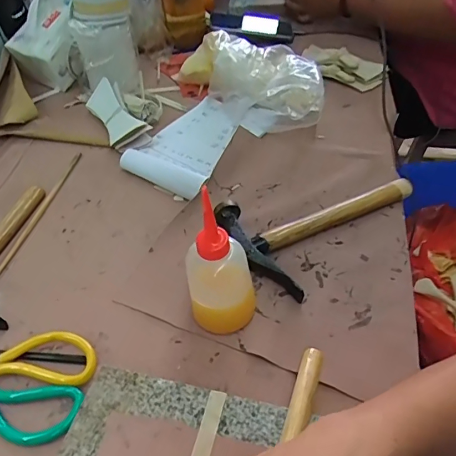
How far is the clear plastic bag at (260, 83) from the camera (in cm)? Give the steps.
Opposite edges: (202, 40), (317, 122)
Physical span ≈ 22.5 cm
Span in pixels = √((317 - 202)² + (122 - 40)²) = 141 px
Focal length ≈ 440 px
Depth = focal length · physical span / span in pixels = 440 · 22.5 / 141 = 70.2 cm
